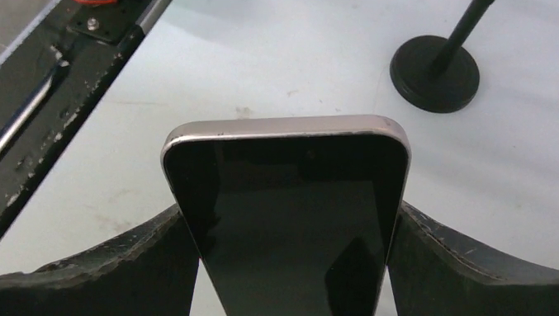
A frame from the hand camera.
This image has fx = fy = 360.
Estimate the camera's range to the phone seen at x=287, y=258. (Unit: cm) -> About 13.3 centimeters.
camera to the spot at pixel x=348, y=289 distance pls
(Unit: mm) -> It's 147 millimeters away.
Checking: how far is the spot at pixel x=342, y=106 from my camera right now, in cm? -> The spot at pixel x=342, y=106 sits about 42.9 centimeters away.
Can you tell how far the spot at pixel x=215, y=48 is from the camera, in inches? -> Depth: 18.1 inches.
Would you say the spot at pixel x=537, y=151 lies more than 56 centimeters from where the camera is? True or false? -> false
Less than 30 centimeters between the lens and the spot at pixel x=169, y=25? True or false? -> false
